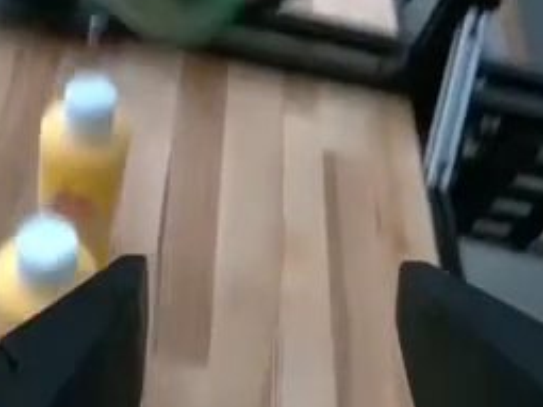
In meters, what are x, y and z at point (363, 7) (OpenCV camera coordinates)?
(0.097, -0.212, 0.750)

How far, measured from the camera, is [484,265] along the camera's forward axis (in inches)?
68.90

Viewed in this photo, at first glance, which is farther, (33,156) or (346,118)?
(346,118)

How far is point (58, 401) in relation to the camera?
0.211 feet

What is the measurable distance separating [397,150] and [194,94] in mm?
192

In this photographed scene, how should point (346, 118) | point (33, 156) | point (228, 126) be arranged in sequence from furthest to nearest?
point (346, 118) > point (228, 126) > point (33, 156)

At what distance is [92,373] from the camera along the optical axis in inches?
2.89

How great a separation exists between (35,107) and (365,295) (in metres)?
0.301

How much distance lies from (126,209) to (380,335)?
0.209 meters

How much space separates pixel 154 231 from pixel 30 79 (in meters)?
0.177

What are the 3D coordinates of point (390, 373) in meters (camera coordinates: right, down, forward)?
(0.082, 0.119, 0.496)

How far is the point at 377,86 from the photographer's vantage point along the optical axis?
680mm

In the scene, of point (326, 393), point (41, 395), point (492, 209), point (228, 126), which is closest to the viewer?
point (41, 395)

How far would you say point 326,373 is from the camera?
1.579 ft

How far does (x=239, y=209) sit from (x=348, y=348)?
0.134 metres

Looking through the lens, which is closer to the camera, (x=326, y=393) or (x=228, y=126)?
(x=326, y=393)

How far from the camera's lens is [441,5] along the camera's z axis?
61.4cm

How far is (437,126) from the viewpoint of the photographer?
63.4 cm

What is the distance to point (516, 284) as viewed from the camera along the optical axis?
1744 mm

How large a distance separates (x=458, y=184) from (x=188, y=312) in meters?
0.418

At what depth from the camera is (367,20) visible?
73.4cm

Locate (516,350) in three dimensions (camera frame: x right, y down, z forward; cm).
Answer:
(2.6, 1.6, 7.8)

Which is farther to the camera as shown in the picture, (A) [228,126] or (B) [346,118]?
(B) [346,118]
